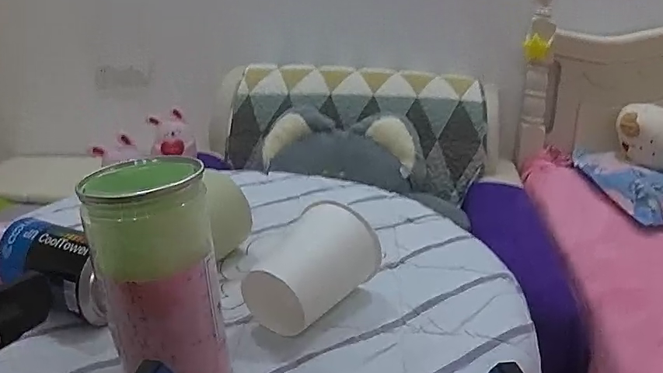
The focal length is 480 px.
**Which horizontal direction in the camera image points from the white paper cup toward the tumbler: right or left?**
left

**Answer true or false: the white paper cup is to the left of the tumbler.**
false

